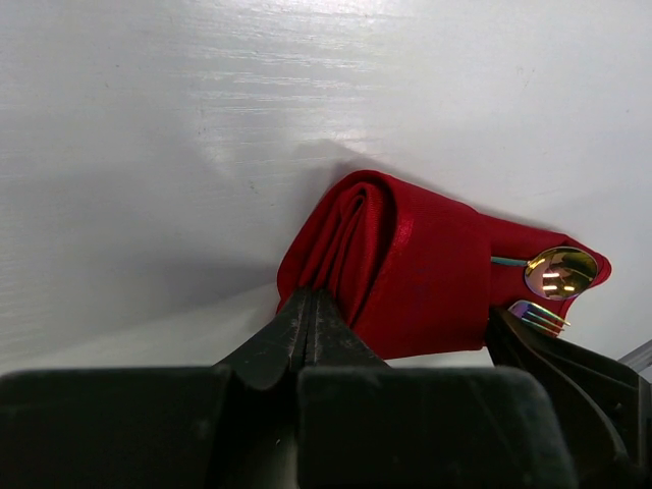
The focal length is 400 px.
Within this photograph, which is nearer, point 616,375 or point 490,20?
point 490,20

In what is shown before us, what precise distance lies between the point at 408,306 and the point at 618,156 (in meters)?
0.178

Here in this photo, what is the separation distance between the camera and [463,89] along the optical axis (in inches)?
5.94

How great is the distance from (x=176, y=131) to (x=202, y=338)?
0.079 m

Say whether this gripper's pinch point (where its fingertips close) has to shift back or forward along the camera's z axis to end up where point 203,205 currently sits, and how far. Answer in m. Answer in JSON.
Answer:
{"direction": "back", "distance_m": 0.027}

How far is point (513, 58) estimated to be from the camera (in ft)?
0.511

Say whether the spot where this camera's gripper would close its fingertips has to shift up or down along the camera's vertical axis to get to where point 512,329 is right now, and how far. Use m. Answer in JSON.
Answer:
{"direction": "down", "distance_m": 0.028}

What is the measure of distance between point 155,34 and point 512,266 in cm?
21.2

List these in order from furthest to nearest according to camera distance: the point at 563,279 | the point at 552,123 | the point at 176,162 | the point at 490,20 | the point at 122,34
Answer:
the point at 563,279, the point at 552,123, the point at 490,20, the point at 176,162, the point at 122,34

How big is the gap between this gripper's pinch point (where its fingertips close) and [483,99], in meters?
0.103

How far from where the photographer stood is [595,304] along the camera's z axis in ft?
1.251

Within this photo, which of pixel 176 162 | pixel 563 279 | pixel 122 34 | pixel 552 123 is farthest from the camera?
pixel 563 279

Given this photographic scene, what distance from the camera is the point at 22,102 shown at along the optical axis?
0.087 metres

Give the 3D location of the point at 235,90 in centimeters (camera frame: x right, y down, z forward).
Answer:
(-2.6, -4.4, 10.9)

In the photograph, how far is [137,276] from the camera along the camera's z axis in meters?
0.123

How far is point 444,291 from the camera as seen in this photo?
0.625ft

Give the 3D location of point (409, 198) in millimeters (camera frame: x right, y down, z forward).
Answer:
(29, -19, 145)

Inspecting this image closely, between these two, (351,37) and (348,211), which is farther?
(348,211)

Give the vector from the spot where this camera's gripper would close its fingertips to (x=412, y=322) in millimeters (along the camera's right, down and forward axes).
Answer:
(45, 18, 39)

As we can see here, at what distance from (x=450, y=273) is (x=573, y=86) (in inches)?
4.14

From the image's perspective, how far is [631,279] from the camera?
1.312ft

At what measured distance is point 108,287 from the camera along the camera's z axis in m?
0.120

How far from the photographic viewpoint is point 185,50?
3.86 inches

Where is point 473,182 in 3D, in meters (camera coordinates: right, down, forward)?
(0.067, -0.031, 0.185)

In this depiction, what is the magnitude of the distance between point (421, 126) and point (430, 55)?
0.025 metres

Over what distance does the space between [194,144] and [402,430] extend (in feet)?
0.332
